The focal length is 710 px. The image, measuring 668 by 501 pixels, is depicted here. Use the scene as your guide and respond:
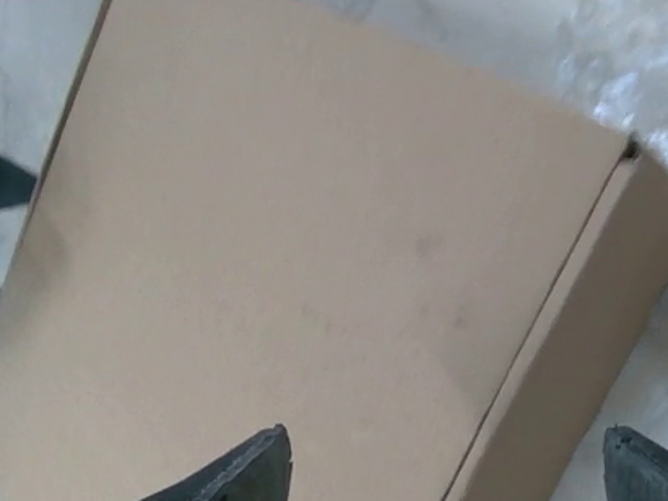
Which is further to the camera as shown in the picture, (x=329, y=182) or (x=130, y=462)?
(x=130, y=462)

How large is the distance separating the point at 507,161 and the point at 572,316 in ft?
0.14

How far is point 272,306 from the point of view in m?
0.23

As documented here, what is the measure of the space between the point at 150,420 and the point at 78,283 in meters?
0.08

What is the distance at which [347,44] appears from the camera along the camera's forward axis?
0.23 metres

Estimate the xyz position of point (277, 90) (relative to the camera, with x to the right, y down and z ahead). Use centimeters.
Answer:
(-1.8, -5.4, 24.9)

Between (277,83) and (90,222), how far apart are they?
0.379ft

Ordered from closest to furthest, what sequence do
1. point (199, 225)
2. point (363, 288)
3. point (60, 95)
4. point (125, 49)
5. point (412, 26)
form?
point (363, 288) → point (199, 225) → point (412, 26) → point (125, 49) → point (60, 95)

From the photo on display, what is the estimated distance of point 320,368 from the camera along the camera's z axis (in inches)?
8.45

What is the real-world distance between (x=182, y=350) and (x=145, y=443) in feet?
0.12

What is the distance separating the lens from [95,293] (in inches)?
12.05

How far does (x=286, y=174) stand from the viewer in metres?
0.24

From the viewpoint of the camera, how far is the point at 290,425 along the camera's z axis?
8.63 inches

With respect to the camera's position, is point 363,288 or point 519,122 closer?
point 519,122

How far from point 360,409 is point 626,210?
92mm

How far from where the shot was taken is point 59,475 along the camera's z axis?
0.30 m

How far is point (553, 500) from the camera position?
0.721ft

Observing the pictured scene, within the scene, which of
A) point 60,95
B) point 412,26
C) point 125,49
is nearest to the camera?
point 412,26

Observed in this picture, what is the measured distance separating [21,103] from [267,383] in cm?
38.5

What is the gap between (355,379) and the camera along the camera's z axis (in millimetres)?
205

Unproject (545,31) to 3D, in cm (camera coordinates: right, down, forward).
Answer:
(7.6, -7.9, 24.9)

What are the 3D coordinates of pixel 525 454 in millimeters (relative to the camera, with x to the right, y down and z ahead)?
(54, 58, 192)

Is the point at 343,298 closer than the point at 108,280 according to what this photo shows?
Yes
